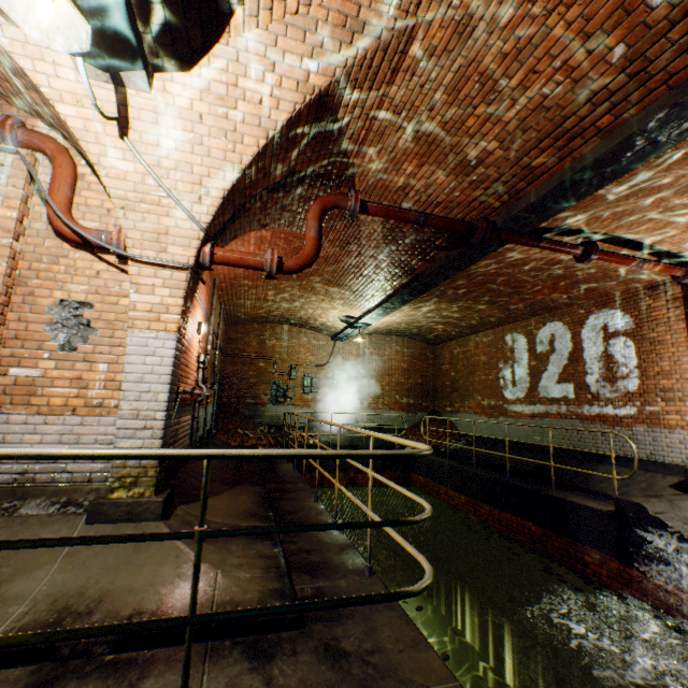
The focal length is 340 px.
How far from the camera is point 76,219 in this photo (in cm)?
377

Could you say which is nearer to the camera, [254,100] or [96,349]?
[254,100]

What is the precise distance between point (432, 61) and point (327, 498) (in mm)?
11515

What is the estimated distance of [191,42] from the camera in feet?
9.48

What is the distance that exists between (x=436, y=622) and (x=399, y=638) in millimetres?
9837

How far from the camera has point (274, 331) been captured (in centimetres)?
1420

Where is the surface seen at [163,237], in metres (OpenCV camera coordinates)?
(-1.92, -1.14, 3.66)

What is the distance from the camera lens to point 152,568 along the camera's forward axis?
2.84 m

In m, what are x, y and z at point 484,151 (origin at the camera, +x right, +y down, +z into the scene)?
(1.68, -2.31, 4.12)

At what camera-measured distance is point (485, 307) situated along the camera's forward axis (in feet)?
35.2

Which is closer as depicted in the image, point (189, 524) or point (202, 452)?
point (202, 452)

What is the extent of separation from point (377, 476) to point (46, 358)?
3.52m

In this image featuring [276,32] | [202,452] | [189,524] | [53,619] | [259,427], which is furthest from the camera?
[259,427]

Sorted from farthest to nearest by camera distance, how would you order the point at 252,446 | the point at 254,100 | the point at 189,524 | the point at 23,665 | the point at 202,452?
the point at 252,446 > the point at 189,524 > the point at 254,100 > the point at 23,665 > the point at 202,452

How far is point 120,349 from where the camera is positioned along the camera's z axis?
3.69 m

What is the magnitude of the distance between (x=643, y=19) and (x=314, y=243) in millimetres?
3377

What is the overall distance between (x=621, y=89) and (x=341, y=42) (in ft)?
8.48

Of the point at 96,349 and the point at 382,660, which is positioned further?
the point at 96,349

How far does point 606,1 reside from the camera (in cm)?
261

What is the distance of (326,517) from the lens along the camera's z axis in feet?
15.9

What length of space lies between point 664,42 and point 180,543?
586 cm

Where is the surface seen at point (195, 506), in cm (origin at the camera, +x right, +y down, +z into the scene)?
(-180, 197, 416)

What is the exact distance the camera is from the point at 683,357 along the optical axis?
6836mm
